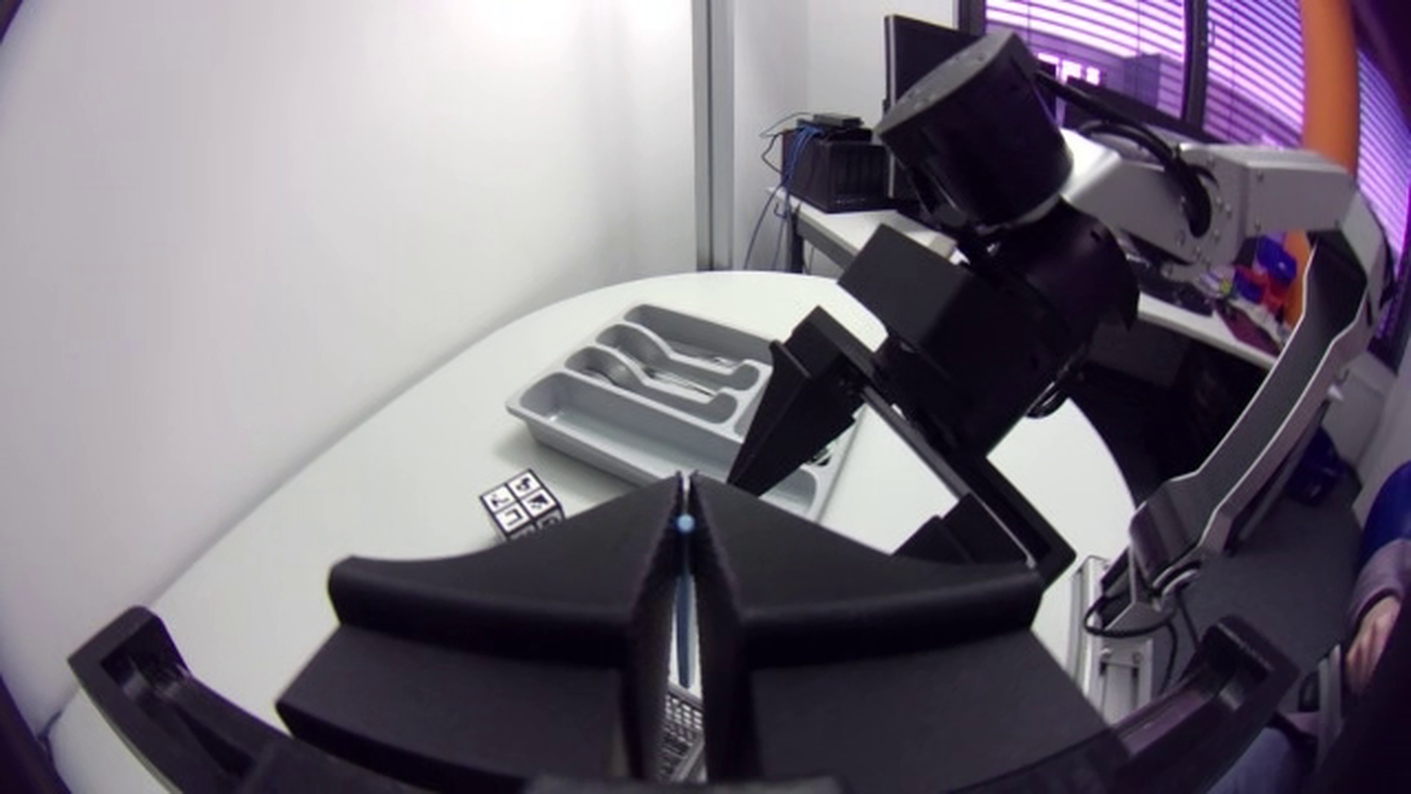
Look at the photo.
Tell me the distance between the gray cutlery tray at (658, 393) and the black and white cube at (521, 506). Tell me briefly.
Just about 24.7 cm.
